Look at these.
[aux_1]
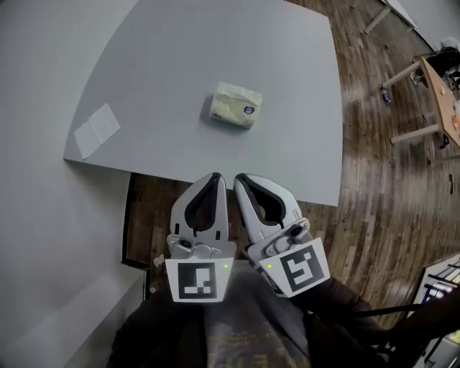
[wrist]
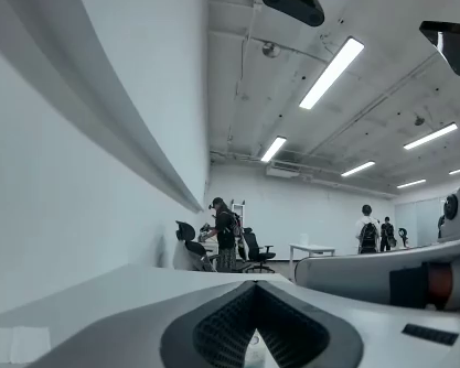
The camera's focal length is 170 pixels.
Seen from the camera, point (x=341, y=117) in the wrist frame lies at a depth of 297 centimeters.
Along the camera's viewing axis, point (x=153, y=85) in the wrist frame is 78 centimeters out.
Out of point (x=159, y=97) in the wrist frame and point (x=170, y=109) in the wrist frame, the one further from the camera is point (x=170, y=109) in the wrist frame.
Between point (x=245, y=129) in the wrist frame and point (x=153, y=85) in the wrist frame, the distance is 314 centimeters.
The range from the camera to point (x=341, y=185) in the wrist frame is 496 centimeters.
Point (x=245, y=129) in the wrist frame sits 374 centimeters from the camera.
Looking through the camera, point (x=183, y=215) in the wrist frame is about 262 centimeters away.
